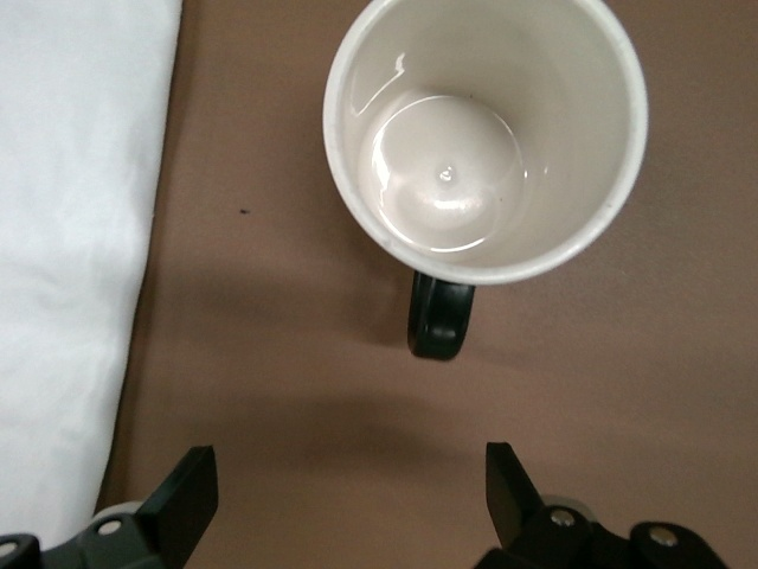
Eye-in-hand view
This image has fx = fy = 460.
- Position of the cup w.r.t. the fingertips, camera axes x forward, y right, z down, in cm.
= (4.9, 5.9, -13.6)
